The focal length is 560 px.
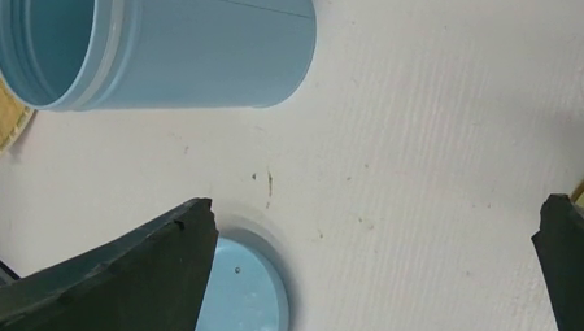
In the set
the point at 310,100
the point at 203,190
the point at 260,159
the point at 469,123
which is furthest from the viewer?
the point at 203,190

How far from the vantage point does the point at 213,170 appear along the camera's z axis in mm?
455

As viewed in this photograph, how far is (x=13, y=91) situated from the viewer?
0.314 meters

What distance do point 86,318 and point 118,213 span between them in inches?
18.57

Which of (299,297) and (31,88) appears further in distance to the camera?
(299,297)

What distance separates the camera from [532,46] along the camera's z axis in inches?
11.02

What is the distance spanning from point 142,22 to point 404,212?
7.18 inches

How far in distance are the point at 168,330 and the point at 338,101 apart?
26.3 cm

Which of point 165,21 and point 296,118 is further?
point 296,118

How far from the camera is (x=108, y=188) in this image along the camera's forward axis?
55.2cm

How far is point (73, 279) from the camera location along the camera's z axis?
0.096 m

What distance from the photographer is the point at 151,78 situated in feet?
0.987

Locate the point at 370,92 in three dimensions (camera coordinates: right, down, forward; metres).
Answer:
(0.050, -0.046, 0.351)

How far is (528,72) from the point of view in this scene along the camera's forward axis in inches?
11.12

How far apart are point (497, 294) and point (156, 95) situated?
8.61 inches

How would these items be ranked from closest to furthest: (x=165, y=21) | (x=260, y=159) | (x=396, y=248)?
(x=165, y=21), (x=396, y=248), (x=260, y=159)

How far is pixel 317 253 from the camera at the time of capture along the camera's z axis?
39.2 cm

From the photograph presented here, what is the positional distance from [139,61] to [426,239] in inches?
7.42

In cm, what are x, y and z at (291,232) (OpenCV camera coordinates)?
(0.1, 4.8, 40.6)

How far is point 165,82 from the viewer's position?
0.309 metres

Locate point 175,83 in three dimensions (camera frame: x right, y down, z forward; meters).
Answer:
(-0.061, -0.044, 0.314)

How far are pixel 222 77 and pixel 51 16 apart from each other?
10.7 cm

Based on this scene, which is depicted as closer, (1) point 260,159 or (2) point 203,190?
(1) point 260,159
